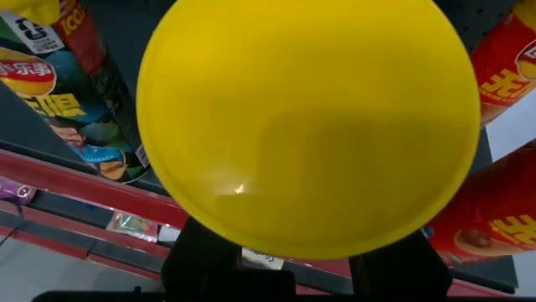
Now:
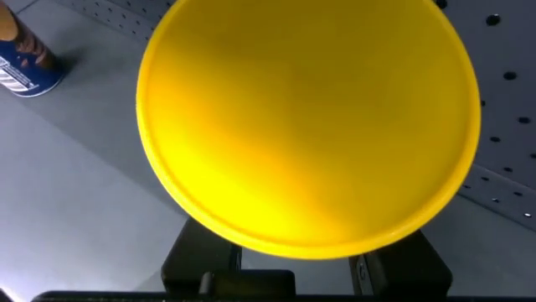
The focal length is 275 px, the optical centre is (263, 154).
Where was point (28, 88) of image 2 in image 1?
out of view
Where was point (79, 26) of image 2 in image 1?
out of view
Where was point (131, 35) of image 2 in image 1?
out of view
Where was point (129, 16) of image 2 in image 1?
out of view
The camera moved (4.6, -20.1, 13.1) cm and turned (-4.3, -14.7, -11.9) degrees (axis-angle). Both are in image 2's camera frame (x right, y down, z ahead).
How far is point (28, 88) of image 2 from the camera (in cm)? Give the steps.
In image 1: out of view, so can't triangulate
Depth by eye ≈ 31.5 cm
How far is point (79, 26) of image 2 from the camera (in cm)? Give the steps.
In image 1: out of view, so can't triangulate
Depth by eye ≈ 37.5 cm
